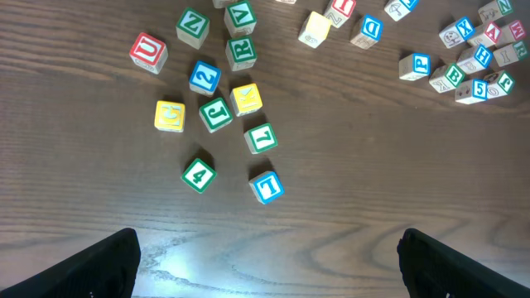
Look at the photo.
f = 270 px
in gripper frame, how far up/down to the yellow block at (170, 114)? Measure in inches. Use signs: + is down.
1.0
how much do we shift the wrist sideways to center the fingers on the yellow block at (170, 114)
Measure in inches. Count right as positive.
-4.3
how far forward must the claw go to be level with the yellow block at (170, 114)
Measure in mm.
218
